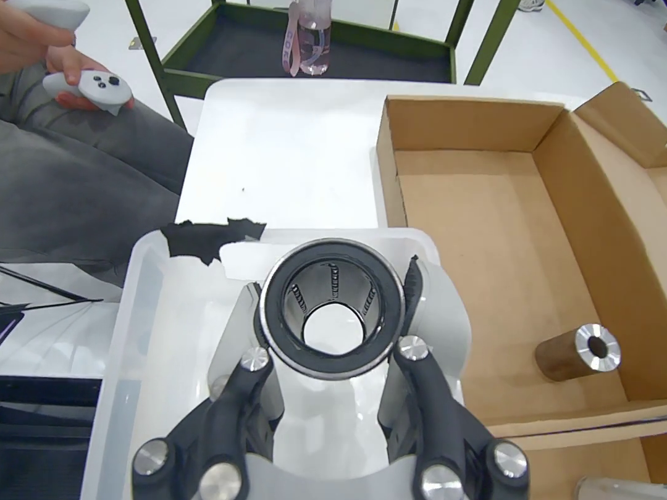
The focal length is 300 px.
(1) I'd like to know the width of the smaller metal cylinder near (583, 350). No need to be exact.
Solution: Close to 38 mm.
